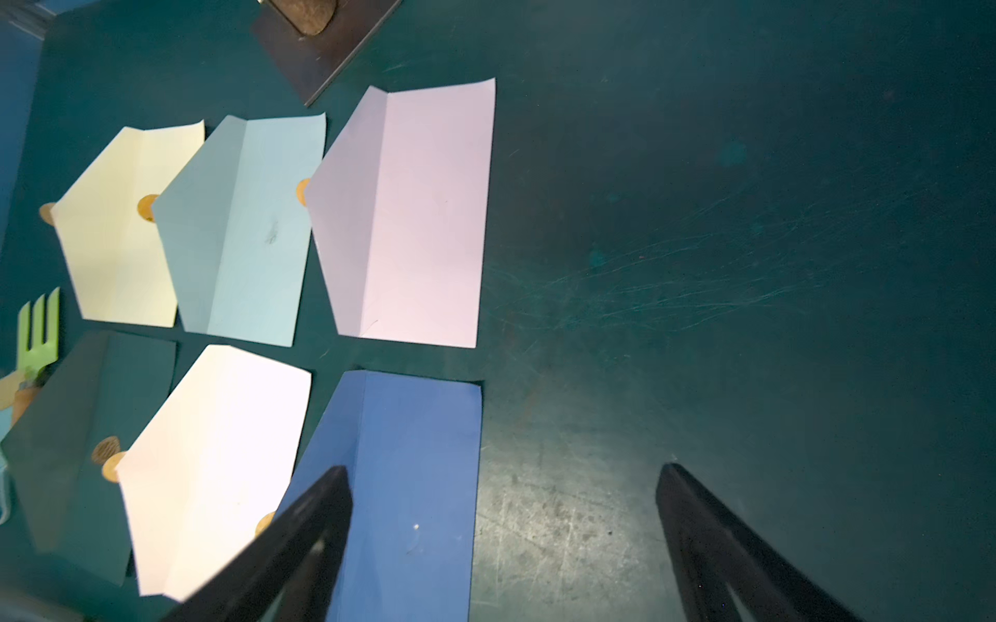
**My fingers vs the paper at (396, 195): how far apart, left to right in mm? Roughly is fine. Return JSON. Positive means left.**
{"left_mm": 98}

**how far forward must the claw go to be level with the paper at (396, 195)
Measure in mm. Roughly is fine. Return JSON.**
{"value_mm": 264}

